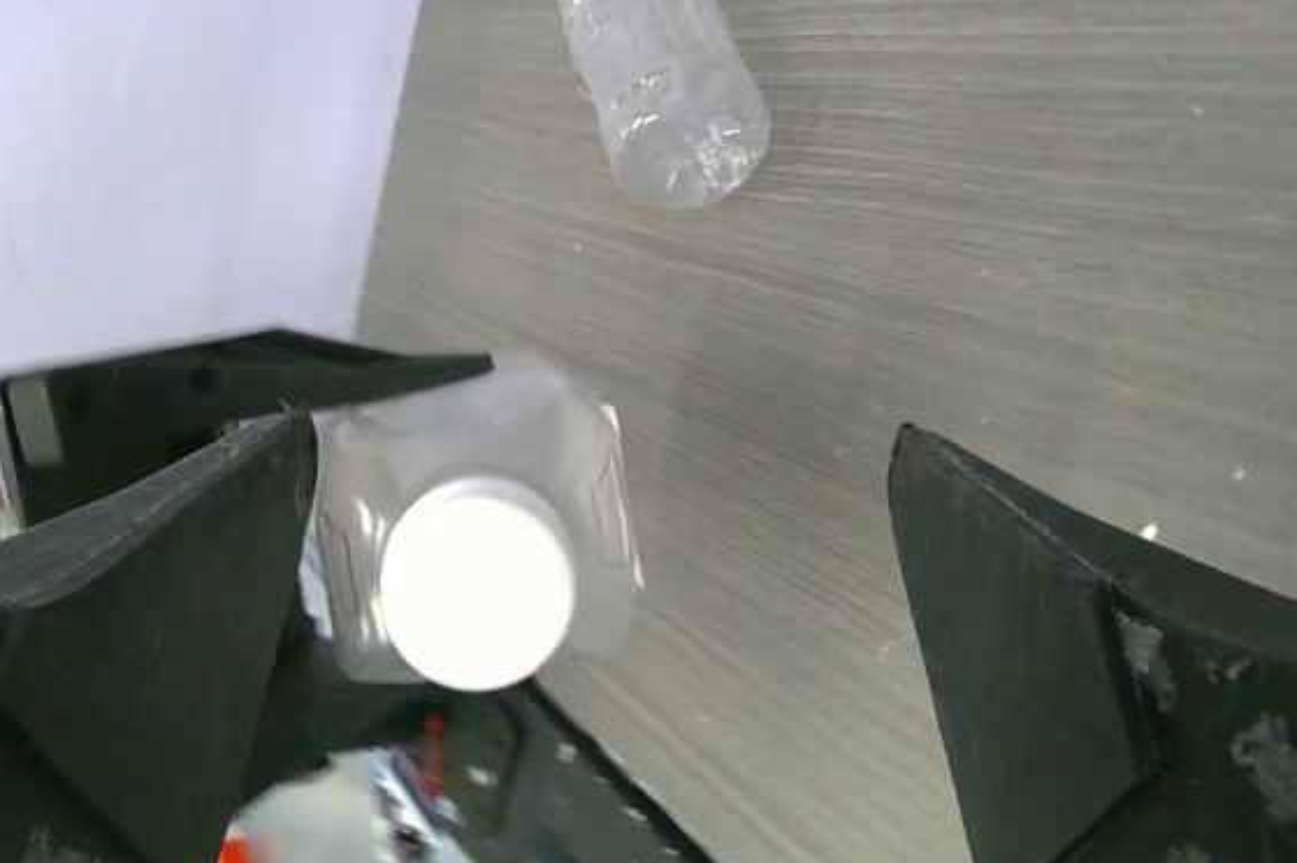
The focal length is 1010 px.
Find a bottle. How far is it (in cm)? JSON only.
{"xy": [674, 93], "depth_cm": 37.0}
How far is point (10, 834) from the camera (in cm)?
7.8
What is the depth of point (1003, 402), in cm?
32.1
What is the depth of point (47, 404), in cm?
22.5
